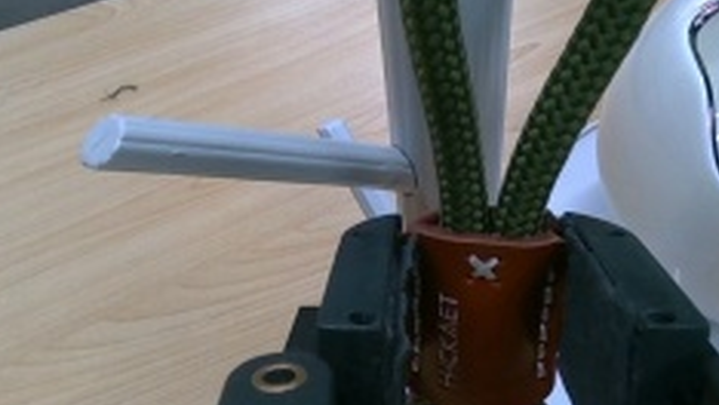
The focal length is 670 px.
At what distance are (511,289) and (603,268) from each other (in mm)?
13

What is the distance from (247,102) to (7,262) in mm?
135

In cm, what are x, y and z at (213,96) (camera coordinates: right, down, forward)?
(-7.5, -5.5, 35.8)

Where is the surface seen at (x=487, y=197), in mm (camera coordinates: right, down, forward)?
(18, -1, 92)

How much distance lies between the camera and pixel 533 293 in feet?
0.30

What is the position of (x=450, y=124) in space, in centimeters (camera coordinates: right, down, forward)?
(1.2, -1.0, 8.7)

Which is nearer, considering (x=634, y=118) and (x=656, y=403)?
(x=656, y=403)

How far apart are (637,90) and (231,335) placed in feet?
0.55

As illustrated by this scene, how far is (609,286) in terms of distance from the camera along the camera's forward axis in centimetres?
7.9

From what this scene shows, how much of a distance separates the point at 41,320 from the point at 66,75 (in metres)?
0.17

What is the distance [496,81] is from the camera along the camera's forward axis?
0.305 ft

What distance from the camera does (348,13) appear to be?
409 mm

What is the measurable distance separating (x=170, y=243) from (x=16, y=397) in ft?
0.27

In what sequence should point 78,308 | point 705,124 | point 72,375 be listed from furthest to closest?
point 78,308, point 72,375, point 705,124

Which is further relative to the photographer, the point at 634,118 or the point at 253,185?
the point at 253,185

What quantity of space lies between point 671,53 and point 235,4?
0.974ft

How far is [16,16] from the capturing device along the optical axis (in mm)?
1581

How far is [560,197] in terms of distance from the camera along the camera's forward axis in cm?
27.9

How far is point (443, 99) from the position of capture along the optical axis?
0.09 meters

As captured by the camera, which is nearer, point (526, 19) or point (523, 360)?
point (523, 360)

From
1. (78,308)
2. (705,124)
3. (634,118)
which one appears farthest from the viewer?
(78,308)

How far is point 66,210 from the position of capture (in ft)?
1.01

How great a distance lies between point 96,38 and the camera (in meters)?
0.40
